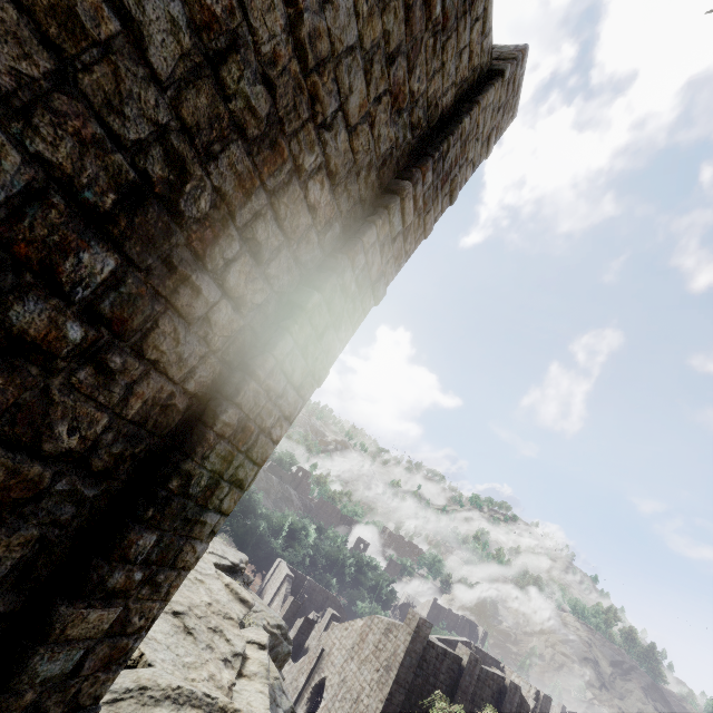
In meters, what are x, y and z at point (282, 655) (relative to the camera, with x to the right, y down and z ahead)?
(-2.87, 11.60, 13.82)

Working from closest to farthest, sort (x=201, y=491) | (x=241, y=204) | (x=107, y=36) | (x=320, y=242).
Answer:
(x=107, y=36)
(x=241, y=204)
(x=201, y=491)
(x=320, y=242)

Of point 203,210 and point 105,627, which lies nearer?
point 203,210

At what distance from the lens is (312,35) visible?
3.27 m

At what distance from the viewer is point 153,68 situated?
2340 mm

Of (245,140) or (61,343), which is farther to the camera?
(245,140)

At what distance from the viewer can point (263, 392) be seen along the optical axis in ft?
13.4

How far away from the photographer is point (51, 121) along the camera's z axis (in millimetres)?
2023

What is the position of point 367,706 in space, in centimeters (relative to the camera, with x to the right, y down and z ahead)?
(70, 2313, 2353)

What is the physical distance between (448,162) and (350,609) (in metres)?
86.3

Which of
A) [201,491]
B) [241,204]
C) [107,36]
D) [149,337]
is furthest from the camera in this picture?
[201,491]

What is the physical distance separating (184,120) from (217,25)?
2.35ft

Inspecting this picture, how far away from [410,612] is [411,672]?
322 cm

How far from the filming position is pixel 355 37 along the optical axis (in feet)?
12.1

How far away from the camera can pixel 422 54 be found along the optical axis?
4.73 m

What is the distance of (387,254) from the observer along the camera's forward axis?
5457 mm

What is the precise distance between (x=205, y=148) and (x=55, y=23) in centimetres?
101

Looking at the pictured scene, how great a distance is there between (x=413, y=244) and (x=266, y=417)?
3812 mm

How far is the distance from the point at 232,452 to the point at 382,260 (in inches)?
134

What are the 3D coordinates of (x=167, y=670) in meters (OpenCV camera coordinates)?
(-3.38, 5.61, 6.38)

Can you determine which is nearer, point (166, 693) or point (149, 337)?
point (149, 337)

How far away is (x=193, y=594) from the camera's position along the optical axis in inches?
363

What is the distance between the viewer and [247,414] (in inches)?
157
